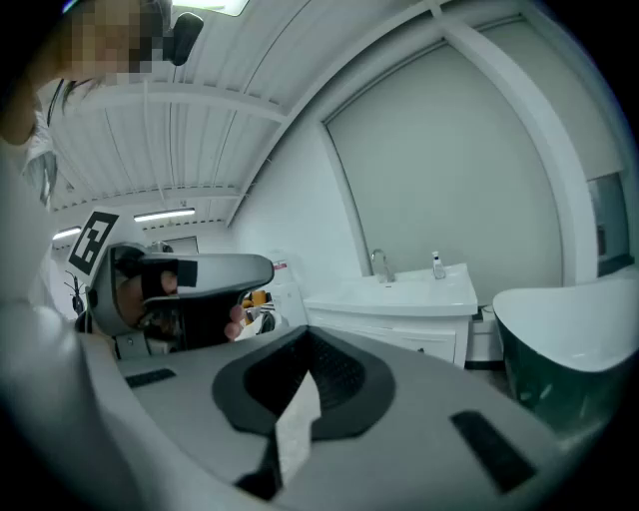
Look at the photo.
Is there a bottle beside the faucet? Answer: Yes, a small white one.
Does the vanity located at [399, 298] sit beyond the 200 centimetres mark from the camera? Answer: No.
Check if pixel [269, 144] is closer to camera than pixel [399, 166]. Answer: No.
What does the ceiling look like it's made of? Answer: It looks like ribbed metal panels painted white.
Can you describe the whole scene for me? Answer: This is a wide fisheye view of a bright, mostly white room with a sink on a white cabinet and a tub with a dark green outside at the right. In the foreground is a grey device with a black recess and a pale strip, and a hand is holding a similar grey device with a black-and-white square marker near it. A person with a blurred face is partly visible at the top left.
